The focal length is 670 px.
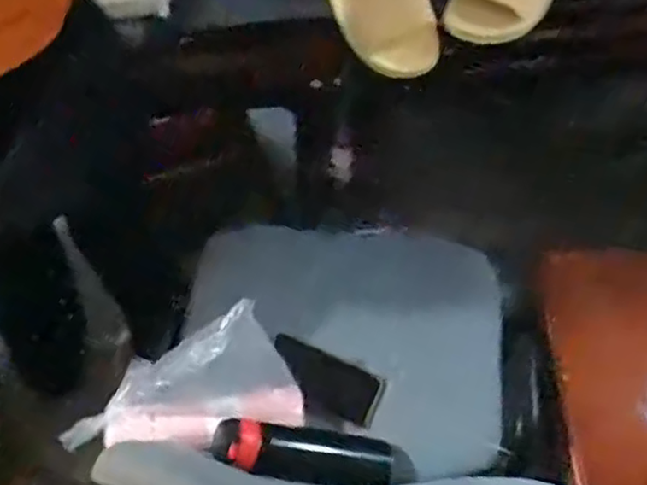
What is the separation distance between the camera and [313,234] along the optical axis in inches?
42.09

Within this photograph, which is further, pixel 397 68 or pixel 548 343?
pixel 548 343

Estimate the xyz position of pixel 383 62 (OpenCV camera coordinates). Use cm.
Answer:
(8.1, -24.3, 90.6)

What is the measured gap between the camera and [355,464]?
0.83 metres

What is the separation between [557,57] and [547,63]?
0.046 ft

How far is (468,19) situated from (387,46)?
113mm

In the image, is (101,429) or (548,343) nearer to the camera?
(101,429)

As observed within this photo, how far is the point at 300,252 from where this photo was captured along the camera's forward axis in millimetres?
1109

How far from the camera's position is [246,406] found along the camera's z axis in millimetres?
851

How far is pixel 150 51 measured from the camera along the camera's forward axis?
0.89m

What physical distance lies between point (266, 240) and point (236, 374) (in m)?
0.30

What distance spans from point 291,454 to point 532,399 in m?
0.41

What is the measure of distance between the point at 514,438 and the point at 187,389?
49.5 cm

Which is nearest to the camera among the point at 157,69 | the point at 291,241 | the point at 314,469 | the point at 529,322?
the point at 314,469

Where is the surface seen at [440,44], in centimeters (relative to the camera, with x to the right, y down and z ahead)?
(15.5, -26.2, 89.4)

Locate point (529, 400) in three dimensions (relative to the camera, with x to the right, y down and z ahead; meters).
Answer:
(0.308, 0.236, 1.012)

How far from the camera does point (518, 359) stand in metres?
1.00

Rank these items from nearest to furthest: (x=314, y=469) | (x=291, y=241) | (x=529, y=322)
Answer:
1. (x=314, y=469)
2. (x=529, y=322)
3. (x=291, y=241)

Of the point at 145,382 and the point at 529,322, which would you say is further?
the point at 529,322

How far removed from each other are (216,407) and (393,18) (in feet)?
1.82

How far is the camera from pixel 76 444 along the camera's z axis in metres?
0.84

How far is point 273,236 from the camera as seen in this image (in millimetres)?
1100

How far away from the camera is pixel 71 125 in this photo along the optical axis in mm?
904
